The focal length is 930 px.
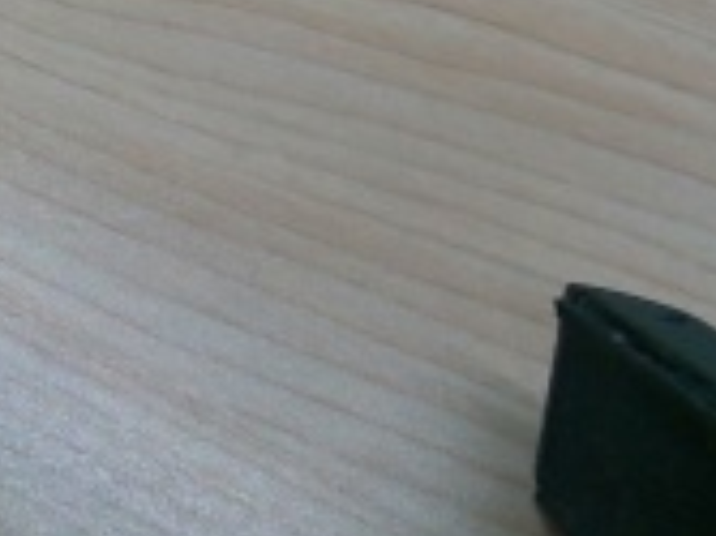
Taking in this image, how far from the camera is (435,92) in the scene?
13.7 cm

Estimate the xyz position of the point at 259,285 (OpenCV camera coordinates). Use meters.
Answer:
(-0.012, 0.002, 0.115)

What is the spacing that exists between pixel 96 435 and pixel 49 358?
0.011m

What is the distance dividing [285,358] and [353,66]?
0.048 m

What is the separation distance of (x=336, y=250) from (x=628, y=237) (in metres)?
0.037

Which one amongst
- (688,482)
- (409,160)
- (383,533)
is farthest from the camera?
(409,160)

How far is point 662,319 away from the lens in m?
0.089

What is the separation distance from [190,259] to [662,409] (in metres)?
0.058

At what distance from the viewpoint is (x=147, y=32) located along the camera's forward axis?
13.4 cm

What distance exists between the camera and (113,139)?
12.3cm

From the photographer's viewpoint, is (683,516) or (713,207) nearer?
(683,516)

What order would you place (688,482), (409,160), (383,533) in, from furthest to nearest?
(409,160) > (383,533) > (688,482)

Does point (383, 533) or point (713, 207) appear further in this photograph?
point (713, 207)

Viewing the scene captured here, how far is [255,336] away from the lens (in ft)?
0.366

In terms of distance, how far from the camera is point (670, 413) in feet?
0.260

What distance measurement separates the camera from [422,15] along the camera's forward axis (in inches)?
5.70

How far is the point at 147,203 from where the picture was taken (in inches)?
4.66

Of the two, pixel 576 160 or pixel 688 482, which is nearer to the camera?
pixel 688 482

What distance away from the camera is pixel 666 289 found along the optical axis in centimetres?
12.6

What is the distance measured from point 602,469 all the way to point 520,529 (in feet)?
0.070

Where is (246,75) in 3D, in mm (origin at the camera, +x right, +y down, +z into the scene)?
(-16, -27, 133)

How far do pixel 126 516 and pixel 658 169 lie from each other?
84mm

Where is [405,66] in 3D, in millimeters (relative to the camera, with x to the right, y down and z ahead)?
(6, -29, 139)
